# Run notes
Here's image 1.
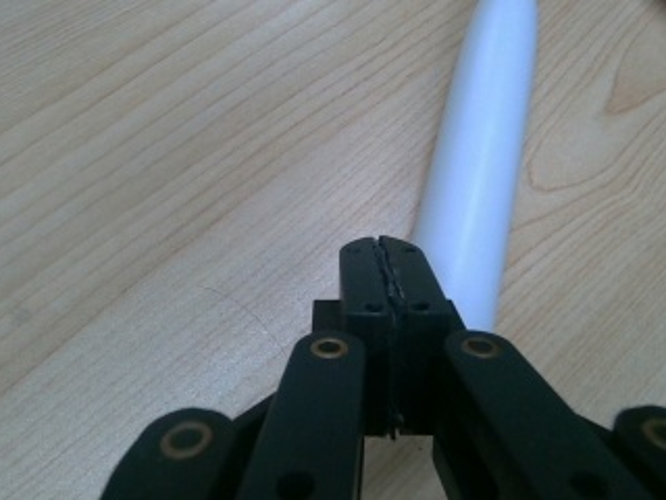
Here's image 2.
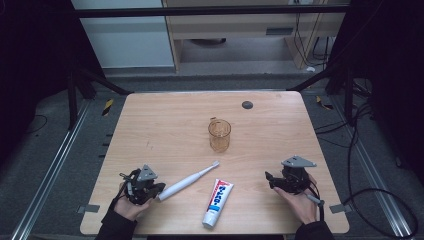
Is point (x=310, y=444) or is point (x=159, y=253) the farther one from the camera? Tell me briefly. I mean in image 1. Point (x=159, y=253).
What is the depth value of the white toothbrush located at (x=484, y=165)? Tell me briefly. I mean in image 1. Somewhere near 13.3 centimetres.
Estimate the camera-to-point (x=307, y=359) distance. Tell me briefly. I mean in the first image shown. Around 7.1 centimetres.
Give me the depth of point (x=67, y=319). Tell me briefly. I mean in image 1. Roughly 12.9 centimetres from the viewpoint.
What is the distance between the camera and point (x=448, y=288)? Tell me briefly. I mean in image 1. I'd say 10.3 centimetres.
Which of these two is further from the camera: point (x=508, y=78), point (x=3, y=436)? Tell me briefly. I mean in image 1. Point (x=508, y=78) is further.
